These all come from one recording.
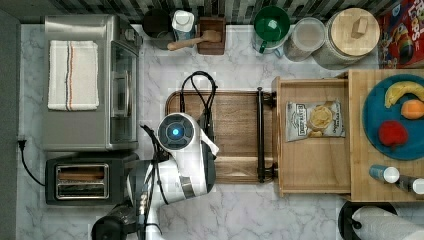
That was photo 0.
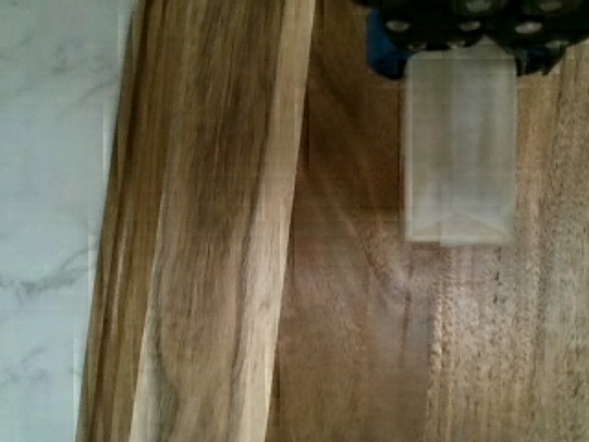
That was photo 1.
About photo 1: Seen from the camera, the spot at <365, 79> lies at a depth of 10.6 inches.
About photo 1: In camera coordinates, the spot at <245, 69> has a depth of 11.0 inches.
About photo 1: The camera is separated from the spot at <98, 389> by 11.3 inches.
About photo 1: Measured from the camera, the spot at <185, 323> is 11.1 inches away.
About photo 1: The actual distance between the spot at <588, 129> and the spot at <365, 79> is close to 4.2 inches.
